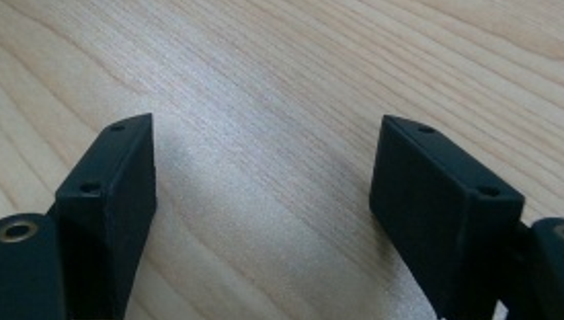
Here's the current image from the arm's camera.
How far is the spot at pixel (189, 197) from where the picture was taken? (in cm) 10.7 cm
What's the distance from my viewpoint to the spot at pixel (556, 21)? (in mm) 146 mm
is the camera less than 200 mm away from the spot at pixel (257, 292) yep
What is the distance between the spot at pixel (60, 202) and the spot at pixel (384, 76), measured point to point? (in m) 0.096 m
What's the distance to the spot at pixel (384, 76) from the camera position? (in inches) 5.1 in
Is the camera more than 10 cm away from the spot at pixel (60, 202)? nope
